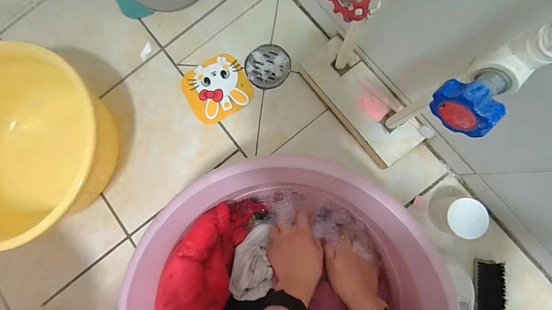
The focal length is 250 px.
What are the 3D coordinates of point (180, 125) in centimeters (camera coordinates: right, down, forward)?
(-21.2, -6.6, 55.9)

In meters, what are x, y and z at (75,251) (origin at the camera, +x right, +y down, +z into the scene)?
(-0.446, 0.215, 0.558)

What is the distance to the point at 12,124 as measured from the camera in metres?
0.574

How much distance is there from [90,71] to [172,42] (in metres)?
0.192

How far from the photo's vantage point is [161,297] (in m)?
0.338

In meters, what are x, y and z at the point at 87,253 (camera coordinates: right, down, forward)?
(-0.417, 0.219, 0.554)

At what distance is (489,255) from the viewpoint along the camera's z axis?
0.484 metres

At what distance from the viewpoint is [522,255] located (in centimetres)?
47.6

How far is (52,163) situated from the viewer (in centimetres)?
64.2

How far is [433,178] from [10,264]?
0.945m

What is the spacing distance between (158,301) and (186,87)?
42.3 centimetres

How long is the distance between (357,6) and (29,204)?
32.35 inches

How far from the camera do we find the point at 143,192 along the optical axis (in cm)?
56.0

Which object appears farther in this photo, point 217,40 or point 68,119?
point 68,119

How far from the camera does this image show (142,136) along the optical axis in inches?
22.45

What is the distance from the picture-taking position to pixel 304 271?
1.232 feet

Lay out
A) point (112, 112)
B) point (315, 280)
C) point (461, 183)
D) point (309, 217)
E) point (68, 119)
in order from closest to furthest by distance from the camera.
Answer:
1. point (315, 280)
2. point (309, 217)
3. point (461, 183)
4. point (112, 112)
5. point (68, 119)

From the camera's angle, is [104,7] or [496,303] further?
[104,7]

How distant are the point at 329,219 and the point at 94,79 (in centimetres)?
59.6

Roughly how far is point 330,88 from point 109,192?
1.738 feet

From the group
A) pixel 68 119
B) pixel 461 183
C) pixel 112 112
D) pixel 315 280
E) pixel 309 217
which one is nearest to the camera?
pixel 315 280

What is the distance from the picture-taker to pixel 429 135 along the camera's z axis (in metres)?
0.470
